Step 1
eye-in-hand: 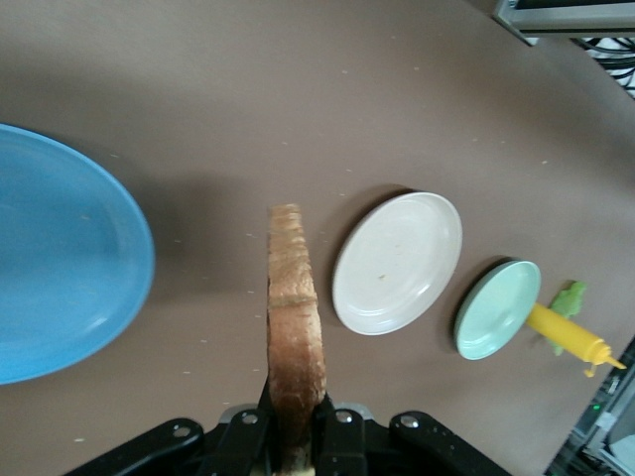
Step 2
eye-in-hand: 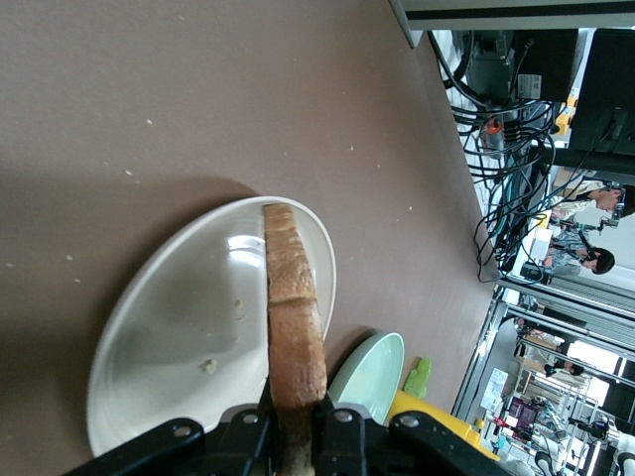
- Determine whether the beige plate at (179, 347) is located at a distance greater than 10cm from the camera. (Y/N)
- Y
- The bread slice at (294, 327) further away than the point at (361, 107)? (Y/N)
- N
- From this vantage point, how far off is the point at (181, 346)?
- 22.8cm
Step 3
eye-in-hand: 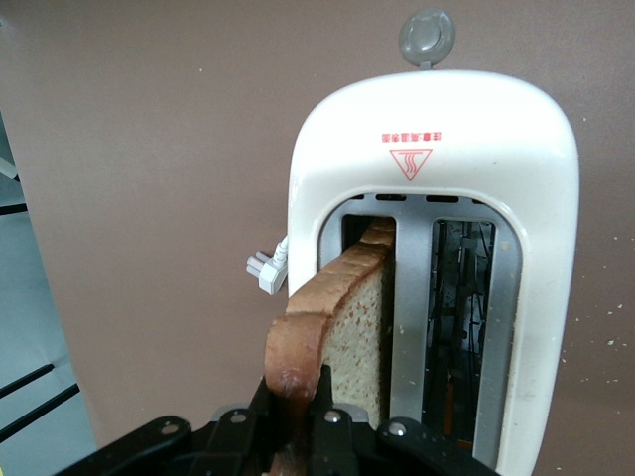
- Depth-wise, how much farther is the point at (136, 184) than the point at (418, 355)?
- 22.9cm
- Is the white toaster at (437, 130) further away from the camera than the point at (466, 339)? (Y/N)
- N
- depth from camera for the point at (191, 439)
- 11.3cm
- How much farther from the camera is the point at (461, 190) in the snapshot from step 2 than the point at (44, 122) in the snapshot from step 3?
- 21.6cm
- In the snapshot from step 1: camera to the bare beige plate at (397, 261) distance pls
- 49.2cm
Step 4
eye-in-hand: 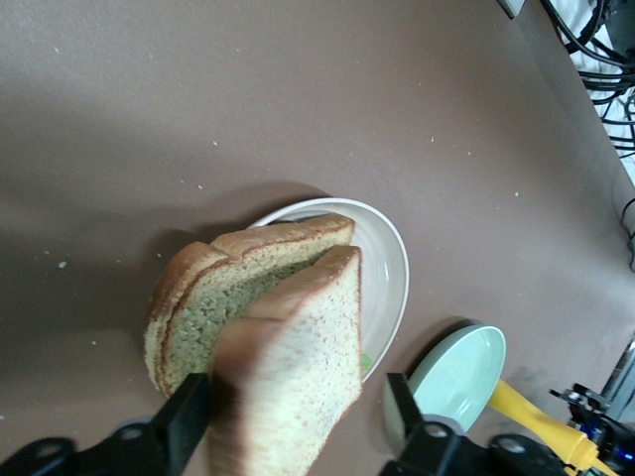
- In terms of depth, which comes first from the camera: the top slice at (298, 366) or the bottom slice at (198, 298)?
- the top slice
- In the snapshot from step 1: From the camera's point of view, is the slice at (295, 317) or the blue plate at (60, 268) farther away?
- the blue plate
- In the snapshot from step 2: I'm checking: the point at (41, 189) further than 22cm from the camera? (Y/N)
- N
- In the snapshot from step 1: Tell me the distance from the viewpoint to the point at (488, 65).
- 43.9cm
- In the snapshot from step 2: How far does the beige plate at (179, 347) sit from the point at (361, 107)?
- 23.8cm
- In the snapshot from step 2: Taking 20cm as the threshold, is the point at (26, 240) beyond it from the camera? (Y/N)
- N
